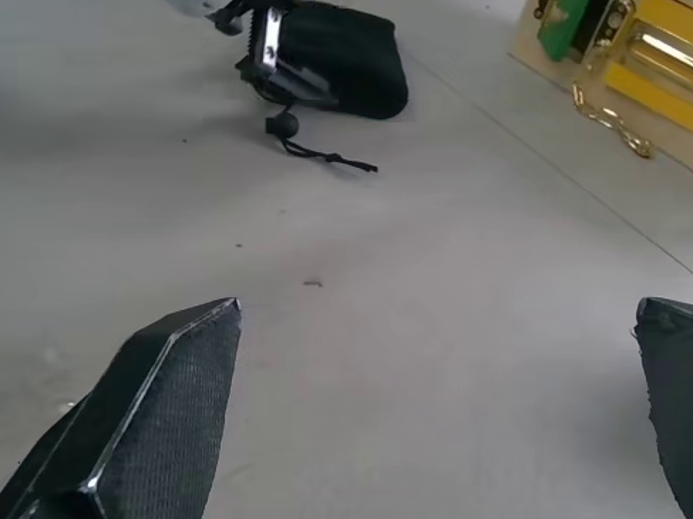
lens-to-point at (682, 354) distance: 8.2 cm
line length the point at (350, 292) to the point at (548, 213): 14.8 cm
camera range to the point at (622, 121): 43.0 cm
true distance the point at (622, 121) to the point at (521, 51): 10.7 cm
